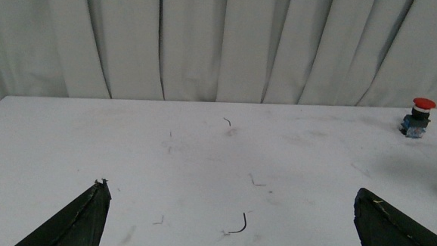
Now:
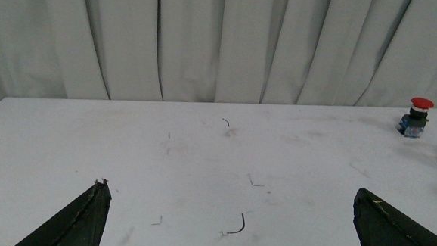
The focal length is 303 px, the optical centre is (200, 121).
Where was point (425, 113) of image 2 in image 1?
[427, 114]
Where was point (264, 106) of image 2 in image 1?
[266, 105]
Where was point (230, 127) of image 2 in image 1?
[231, 126]
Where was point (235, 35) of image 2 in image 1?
[237, 35]
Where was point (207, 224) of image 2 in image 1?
[208, 223]
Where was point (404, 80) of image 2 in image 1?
[406, 80]
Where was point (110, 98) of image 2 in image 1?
[111, 97]
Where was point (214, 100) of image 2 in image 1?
[215, 99]
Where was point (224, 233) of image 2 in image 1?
[225, 232]
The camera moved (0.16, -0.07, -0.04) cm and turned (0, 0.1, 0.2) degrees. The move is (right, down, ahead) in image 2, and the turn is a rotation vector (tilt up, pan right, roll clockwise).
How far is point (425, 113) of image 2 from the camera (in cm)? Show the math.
Same point in image 1: (427, 114)
Lens distortion: small
Corrected for the turn = (427, 114) rotated by (0, -0.1, -0.2) degrees = (426, 113)
Shift in x = 426 − 425 = 1 px, too small to triangulate
Estimated depth ≈ 58.7 cm
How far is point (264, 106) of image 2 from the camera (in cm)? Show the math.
Same point in image 1: (266, 105)
Lens distortion: small
Corrected for the turn = (266, 105) rotated by (0, -0.1, -0.2) degrees = (265, 105)
Shift in x = 265 − 264 = 1 px, too small to triangulate
Estimated depth ≈ 70.4 cm
